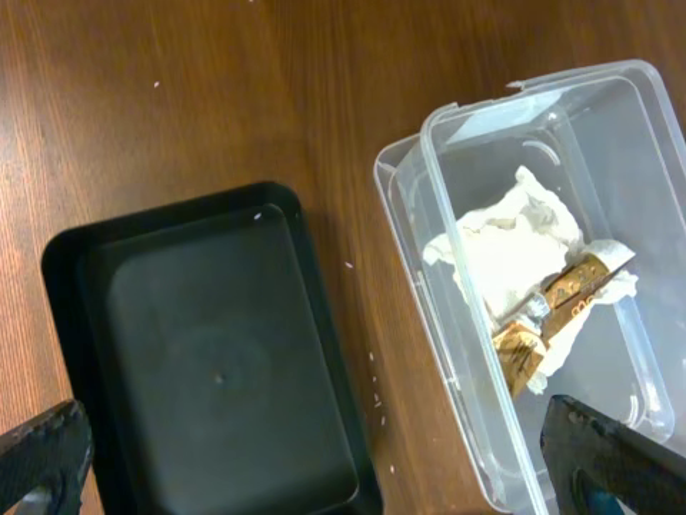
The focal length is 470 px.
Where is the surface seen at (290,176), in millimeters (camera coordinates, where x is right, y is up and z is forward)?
(-44, 68, 388)

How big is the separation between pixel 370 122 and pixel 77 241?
0.834 ft

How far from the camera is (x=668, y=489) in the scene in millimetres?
64

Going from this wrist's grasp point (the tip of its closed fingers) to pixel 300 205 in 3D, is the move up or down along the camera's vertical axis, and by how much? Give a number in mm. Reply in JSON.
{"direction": "up", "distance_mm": 74}

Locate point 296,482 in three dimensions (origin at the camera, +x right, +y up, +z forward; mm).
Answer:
(-37, -179, 365)

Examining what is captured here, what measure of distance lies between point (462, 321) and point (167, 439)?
0.252 meters

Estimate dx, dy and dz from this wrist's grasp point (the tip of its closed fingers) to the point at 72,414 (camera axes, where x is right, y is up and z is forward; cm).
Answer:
(-4.7, 0.4, -0.9)

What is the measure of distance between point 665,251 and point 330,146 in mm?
279

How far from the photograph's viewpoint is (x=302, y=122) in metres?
0.394

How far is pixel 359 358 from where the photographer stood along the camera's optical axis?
385 millimetres

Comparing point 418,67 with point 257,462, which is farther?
point 418,67

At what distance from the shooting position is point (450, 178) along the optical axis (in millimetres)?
411

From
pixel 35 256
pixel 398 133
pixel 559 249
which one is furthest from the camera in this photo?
pixel 398 133

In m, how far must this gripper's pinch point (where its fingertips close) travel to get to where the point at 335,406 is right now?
0.294

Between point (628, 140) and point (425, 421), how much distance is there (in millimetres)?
277

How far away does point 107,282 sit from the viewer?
35.0 cm

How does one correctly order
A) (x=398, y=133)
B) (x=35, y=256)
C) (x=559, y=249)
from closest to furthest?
(x=35, y=256), (x=559, y=249), (x=398, y=133)

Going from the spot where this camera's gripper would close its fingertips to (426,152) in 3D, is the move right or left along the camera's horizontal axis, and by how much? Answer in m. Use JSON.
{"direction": "right", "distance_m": 0.059}

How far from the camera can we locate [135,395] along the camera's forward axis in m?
0.347

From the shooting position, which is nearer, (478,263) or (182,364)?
(182,364)

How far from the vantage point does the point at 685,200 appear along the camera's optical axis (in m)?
0.341

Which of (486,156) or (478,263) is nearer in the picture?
(478,263)

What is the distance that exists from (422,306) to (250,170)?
7.23 inches

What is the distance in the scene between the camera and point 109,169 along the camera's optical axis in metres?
0.361

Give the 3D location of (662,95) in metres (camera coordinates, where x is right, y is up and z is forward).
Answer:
(0.227, 0.115, 0.337)

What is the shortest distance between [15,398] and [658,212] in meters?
0.509

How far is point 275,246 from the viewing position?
0.377m
